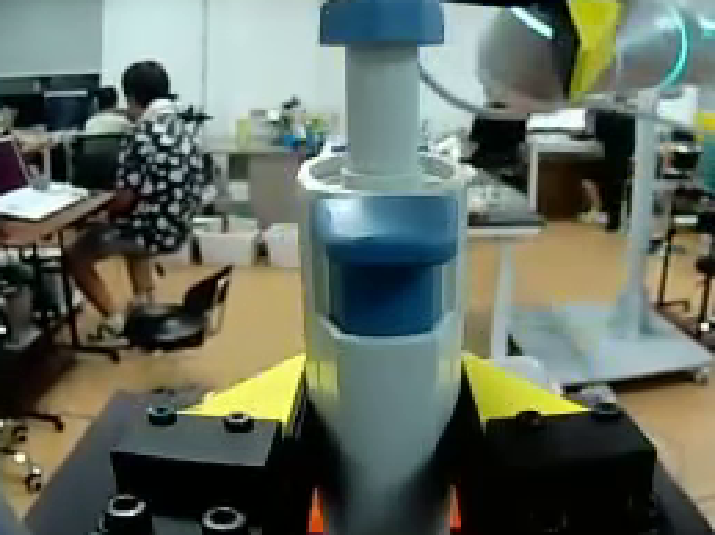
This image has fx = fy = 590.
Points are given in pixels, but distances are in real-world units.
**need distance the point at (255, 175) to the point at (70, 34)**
2.90 metres.

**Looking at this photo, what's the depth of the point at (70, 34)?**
4.93 metres.

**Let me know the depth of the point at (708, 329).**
2.55 metres.

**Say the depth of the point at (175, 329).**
1.98 metres.

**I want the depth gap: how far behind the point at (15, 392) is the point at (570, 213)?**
3.12 metres.

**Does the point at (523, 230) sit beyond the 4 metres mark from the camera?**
No.

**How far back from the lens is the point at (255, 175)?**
3.83 metres.

